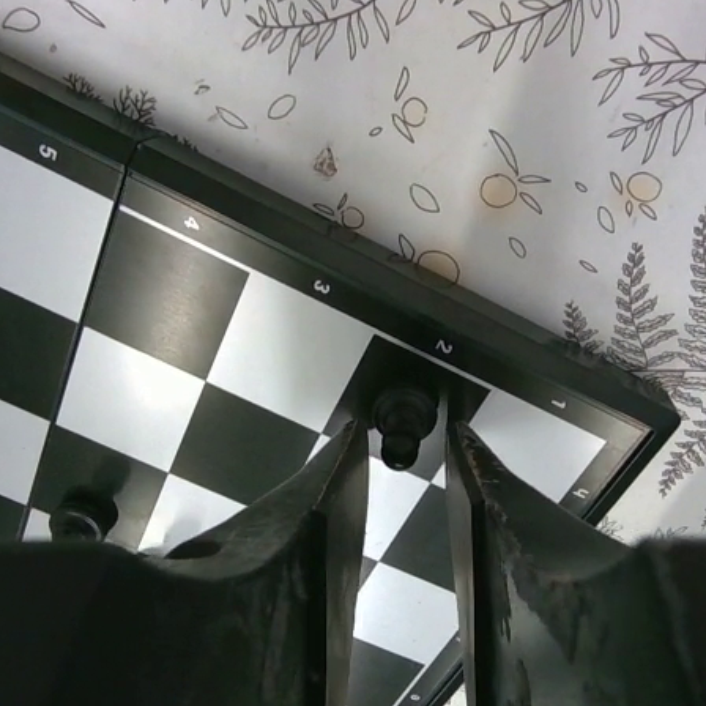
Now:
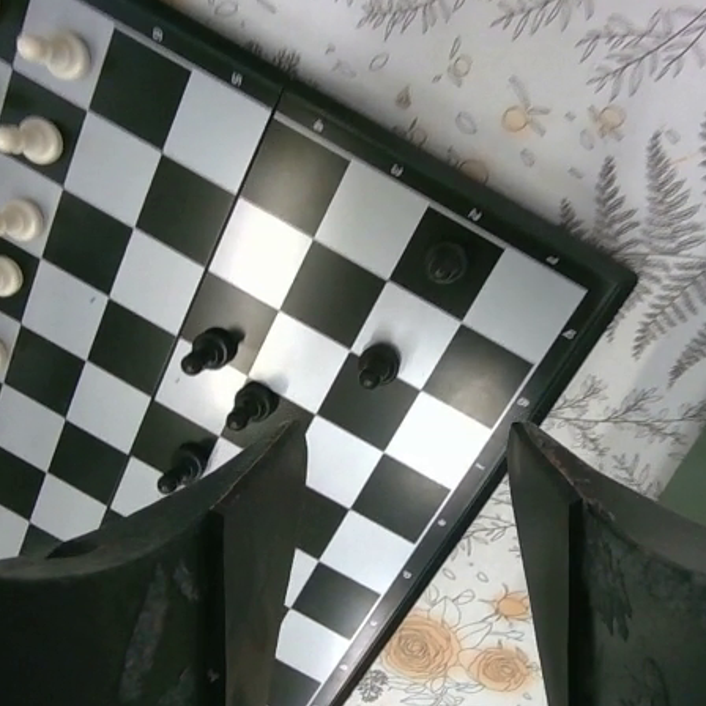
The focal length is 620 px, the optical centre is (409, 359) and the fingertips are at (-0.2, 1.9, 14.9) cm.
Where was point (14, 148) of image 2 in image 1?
out of view
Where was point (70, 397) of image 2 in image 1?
out of view
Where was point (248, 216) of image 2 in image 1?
[102, 352]
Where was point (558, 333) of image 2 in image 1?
[566, 491]
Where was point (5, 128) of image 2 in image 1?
out of view
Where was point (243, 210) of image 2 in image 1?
[93, 344]
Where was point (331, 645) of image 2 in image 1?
out of view
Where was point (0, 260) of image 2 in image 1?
out of view
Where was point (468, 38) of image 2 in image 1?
[423, 67]
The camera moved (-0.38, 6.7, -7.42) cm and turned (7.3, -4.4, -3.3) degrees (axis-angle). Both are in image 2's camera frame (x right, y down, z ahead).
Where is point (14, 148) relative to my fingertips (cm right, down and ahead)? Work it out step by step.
In image 1: out of view, so can't triangulate
Depth: about 22.6 cm
Right of the camera: about -14.6 cm
Down from the camera: about -7.8 cm
From the fingertips = (right, down, depth) - fingertips = (-14.6, -7.8, 22.6) - (-0.2, 1.9, 14.9) = (-14.4, -9.7, 7.7) cm
Between the fingers? no
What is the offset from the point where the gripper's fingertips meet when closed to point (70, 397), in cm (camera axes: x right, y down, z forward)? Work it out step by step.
In image 1: out of view, so can't triangulate
Depth: about 26.5 cm
Right of the camera: about -14.7 cm
Down from the camera: about 1.7 cm
From the fingertips = (right, down, depth) - fingertips = (-14.7, 1.7, 26.5) - (-0.2, 1.9, 14.9) = (-14.5, -0.2, 11.6) cm
Between the fingers? no
